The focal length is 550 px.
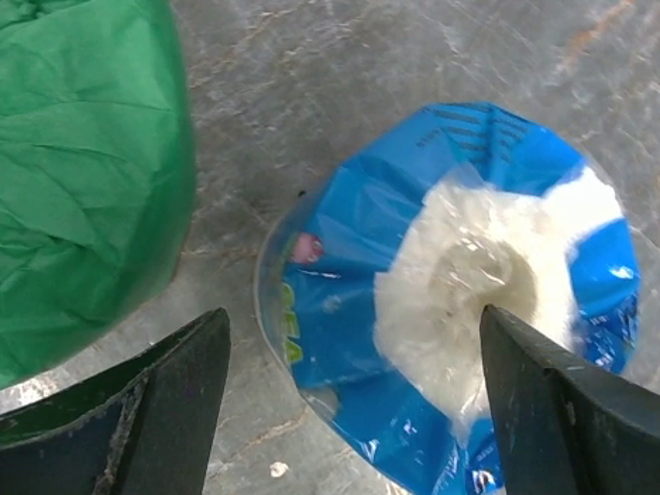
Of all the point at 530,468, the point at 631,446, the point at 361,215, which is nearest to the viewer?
the point at 631,446

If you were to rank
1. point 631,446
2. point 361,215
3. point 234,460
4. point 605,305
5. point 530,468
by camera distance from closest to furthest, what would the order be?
1. point 631,446
2. point 530,468
3. point 361,215
4. point 605,305
5. point 234,460

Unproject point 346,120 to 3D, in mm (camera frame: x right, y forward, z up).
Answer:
(8, 254, 58)

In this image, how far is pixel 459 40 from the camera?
0.268 metres

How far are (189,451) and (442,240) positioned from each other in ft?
0.266

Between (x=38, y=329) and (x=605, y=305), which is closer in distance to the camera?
(x=38, y=329)

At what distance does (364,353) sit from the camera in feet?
0.462

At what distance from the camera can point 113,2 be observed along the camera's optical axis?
116mm

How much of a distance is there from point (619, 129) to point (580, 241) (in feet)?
0.536

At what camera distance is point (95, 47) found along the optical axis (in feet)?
0.378

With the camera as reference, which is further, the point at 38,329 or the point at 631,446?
the point at 38,329

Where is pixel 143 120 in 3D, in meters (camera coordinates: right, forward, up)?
(-0.040, 0.120, 0.027)

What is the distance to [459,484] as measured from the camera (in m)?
0.149

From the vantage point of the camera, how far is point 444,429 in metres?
0.148

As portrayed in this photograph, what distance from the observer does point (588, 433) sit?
3.08 inches

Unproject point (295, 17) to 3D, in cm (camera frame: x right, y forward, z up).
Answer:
(-1.5, 25.0, 10.3)

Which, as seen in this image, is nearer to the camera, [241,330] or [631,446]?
[631,446]

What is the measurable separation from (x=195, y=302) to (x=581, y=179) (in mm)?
158

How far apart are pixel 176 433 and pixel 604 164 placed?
10.35 inches

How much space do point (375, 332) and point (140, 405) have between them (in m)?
0.066

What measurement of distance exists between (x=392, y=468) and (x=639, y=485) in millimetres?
90

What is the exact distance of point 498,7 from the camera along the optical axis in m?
0.274

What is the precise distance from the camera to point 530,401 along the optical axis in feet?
0.340
